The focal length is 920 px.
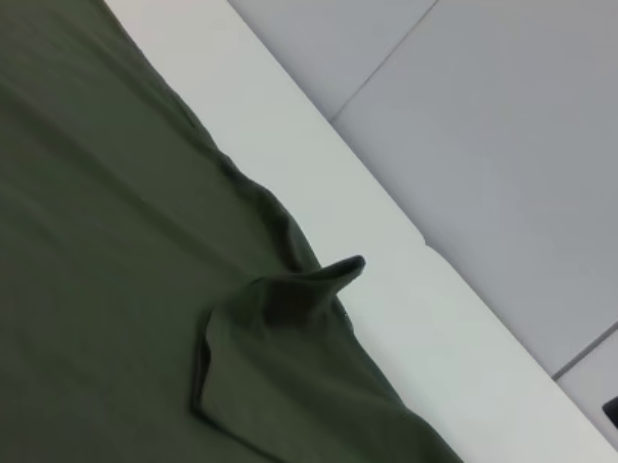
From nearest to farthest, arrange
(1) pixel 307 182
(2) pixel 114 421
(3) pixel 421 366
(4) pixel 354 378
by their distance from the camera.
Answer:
(2) pixel 114 421, (4) pixel 354 378, (3) pixel 421 366, (1) pixel 307 182

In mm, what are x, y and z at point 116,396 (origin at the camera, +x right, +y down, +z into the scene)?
(-80, 69, 380)

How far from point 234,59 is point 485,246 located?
32.0 centimetres

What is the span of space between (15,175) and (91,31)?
0.27 m

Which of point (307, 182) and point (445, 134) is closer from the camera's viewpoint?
point (307, 182)

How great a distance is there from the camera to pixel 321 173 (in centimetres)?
87.3

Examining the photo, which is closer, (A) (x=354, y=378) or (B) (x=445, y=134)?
(A) (x=354, y=378)

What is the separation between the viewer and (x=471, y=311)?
886 mm

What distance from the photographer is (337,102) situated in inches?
41.62

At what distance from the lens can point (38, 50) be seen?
60.4cm

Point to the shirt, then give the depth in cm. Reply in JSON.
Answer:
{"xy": [31, 290], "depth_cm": 39.5}

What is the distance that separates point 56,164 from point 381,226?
0.44 metres

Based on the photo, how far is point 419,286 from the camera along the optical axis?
2.719 feet

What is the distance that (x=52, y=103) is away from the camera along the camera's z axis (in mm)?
559

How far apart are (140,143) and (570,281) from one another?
0.48 meters

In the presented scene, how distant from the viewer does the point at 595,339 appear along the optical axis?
0.89 metres

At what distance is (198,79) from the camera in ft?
2.69

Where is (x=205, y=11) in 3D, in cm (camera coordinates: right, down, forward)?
(-11.3, -24.1, 102.7)
